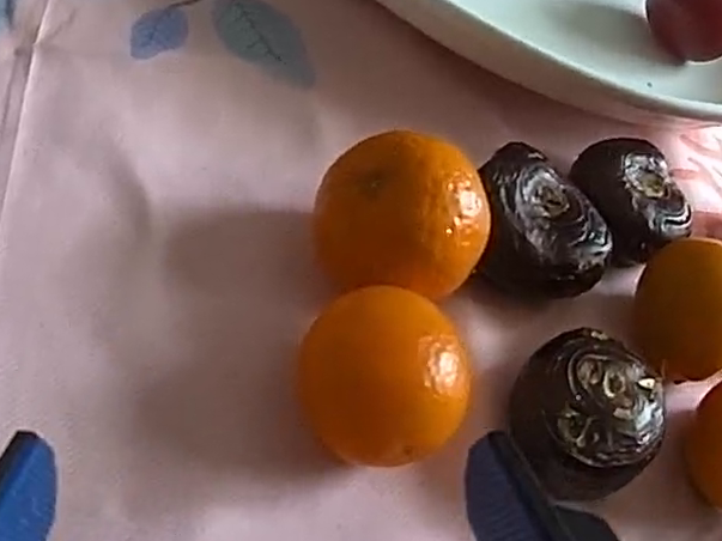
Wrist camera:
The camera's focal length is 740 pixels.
Across, is the orange at [380, 368] bigger than 8 cm? (Y/N)

N

Let me know the depth of the orange at [380, 368].

13.6 cm

